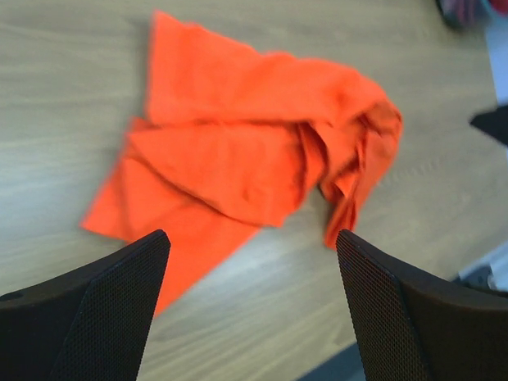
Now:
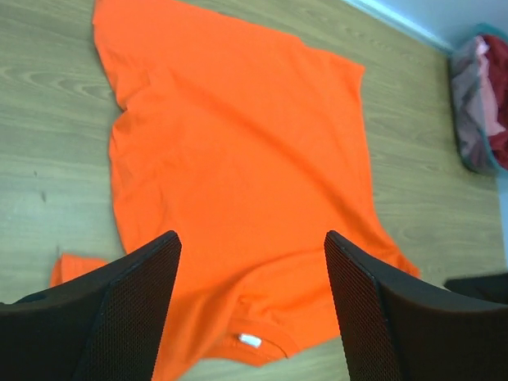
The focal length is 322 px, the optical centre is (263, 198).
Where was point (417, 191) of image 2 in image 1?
[394, 73]
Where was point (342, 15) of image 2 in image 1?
out of view
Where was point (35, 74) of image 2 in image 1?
out of view
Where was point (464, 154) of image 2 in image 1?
[446, 8]
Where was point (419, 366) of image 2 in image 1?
on the gripper
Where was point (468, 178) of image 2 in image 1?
[452, 41]
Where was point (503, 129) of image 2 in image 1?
out of view
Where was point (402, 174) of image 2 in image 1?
[373, 55]
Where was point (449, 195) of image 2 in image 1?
[433, 69]
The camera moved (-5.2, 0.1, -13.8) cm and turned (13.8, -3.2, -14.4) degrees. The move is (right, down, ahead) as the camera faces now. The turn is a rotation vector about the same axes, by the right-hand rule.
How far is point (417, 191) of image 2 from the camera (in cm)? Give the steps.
Same point in image 1: (394, 73)
Lens distortion: small
With the camera's turn undone = (394, 73) rotated by (-13.8, 3.2, 14.4) degrees = (425, 190)
Parallax in x = 425 − 417 = 8 px, too small to triangulate
Depth by eye ≈ 64.4 cm
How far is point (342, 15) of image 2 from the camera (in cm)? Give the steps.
Same point in image 1: out of view, so can't triangulate
Depth by eye ≈ 60.4 cm
